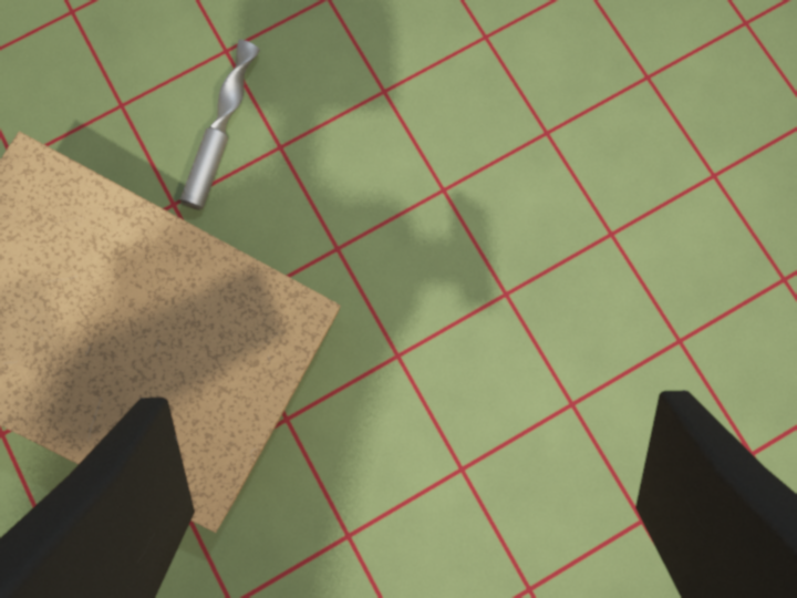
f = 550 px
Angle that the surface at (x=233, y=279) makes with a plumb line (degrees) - 82 degrees
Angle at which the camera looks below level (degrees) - 82 degrees
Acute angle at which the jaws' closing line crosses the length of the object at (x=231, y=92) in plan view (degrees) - 72 degrees
